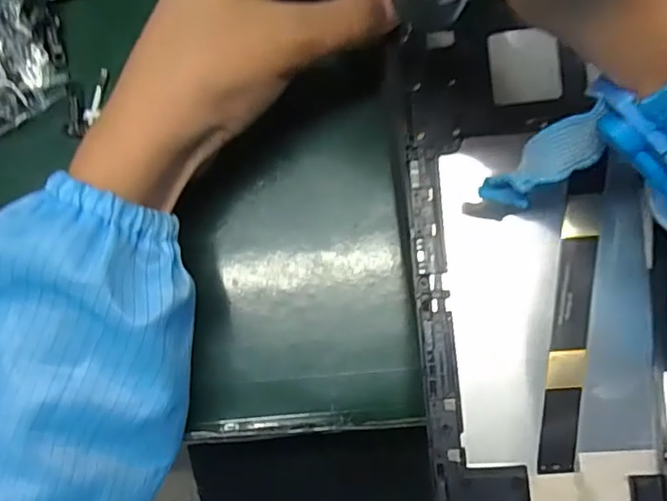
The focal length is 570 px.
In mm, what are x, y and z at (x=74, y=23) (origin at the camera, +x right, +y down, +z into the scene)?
(-136, -118, 295)

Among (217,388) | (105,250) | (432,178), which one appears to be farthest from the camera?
(217,388)

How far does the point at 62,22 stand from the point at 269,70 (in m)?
0.140

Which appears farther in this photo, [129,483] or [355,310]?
[355,310]

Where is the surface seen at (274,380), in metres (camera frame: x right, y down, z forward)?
(-0.029, 0.063, 0.267)

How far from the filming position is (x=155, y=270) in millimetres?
221

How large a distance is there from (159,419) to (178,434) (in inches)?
0.78

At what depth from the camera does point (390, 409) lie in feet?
0.861

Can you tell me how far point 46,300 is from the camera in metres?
0.202

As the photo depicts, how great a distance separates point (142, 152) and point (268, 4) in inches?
2.96

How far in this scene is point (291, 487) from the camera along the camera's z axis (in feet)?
1.460

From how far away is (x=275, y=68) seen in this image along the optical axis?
0.230m

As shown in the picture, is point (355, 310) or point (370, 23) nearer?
point (370, 23)

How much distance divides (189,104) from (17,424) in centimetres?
13.9

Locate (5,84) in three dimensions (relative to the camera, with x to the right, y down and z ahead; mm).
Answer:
(-164, -83, 275)

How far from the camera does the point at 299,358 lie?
268mm

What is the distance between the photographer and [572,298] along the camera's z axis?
9.71 inches

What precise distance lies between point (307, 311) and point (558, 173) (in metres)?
0.119

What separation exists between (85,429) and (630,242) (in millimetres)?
244

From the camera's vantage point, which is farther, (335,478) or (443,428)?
(335,478)

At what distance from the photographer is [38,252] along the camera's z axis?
194mm

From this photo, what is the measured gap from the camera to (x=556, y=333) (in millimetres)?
246

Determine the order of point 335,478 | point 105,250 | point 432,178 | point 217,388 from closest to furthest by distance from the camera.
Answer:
point 105,250 < point 432,178 < point 217,388 < point 335,478
